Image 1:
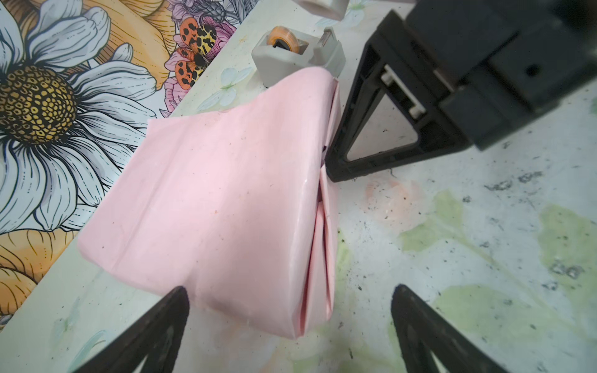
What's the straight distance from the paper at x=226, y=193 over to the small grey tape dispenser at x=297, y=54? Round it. 20 centimeters or so.
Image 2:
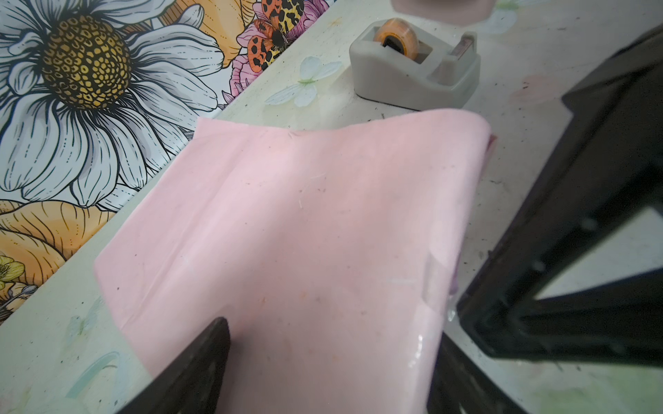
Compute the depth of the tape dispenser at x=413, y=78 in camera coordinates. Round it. 21 centimeters from the camera.
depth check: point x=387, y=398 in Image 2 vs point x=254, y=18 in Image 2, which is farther Point x=254, y=18 in Image 2 lies farther out.
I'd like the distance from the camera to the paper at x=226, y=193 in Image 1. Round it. Depth: 14 centimeters.
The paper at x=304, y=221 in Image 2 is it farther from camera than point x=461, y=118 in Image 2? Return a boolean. true
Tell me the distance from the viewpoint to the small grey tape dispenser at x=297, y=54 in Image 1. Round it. I'd say 26 centimeters.
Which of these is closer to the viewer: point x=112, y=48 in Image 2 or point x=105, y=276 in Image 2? Closer: point x=105, y=276 in Image 2
